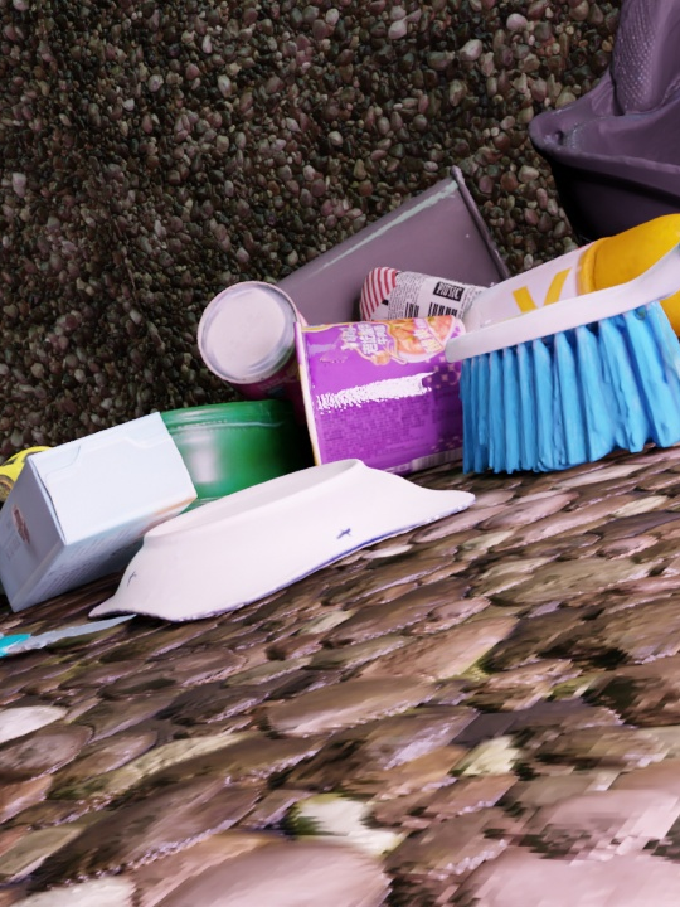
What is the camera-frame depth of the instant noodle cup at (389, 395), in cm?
68.8
